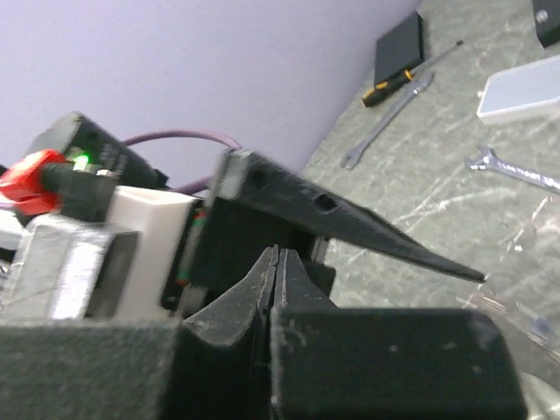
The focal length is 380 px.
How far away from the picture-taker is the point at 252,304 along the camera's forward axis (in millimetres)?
88

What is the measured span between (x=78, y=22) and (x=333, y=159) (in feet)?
1.661

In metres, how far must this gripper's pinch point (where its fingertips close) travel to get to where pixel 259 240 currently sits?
0.032

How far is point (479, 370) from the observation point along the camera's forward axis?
0.030 meters

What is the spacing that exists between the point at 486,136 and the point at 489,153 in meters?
0.034

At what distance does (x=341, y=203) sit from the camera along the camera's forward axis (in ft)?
0.553

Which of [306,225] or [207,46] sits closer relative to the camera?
[306,225]

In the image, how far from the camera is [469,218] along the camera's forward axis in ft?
1.484

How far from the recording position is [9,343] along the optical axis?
33mm

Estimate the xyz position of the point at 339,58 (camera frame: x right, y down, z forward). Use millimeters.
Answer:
(129, -329, 815)

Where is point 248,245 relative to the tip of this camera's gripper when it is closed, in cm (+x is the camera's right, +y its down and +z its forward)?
(-1.6, -0.2, 2.6)

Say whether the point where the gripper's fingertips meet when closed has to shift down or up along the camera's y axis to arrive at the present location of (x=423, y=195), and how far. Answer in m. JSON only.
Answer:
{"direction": "up", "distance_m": 0.038}

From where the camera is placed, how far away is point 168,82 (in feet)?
2.349

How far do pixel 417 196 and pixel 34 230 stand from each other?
49.9 cm

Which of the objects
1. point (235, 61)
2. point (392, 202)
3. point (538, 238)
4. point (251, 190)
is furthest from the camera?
point (235, 61)

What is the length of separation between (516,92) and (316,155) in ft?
1.407

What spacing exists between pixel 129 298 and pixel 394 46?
749mm

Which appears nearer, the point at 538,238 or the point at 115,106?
the point at 538,238

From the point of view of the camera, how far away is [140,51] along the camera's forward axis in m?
0.682

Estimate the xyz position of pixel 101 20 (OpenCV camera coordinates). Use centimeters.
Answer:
(-30.1, -31.9, 64.8)

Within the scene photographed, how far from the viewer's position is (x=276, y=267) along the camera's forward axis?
0.392ft

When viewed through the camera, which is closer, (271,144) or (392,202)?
(392,202)

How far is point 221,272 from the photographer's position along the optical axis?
0.169 metres

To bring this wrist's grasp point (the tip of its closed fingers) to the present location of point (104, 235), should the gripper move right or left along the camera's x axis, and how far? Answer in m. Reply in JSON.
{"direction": "left", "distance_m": 0.056}

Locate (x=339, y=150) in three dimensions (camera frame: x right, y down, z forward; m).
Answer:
(0.121, -0.121, 0.764)

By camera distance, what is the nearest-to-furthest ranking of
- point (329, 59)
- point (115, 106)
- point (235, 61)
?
point (115, 106), point (235, 61), point (329, 59)

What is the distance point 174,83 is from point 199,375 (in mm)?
750
